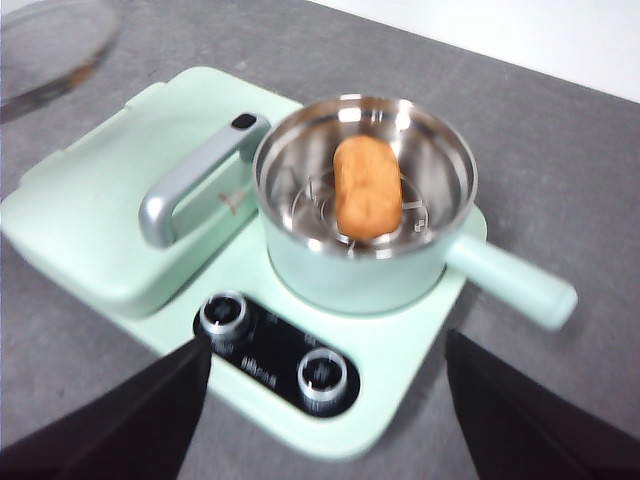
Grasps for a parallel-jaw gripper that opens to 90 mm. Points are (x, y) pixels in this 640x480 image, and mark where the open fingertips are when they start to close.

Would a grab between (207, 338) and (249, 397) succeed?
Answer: No

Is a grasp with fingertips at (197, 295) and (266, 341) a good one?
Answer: Yes

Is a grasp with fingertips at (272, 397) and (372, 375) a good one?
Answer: Yes

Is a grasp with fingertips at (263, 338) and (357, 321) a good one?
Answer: No

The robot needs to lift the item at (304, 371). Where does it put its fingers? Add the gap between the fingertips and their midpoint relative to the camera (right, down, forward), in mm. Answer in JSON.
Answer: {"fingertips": [[282, 383], [361, 380]], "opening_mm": 54, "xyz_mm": [-4, 98, 309]}

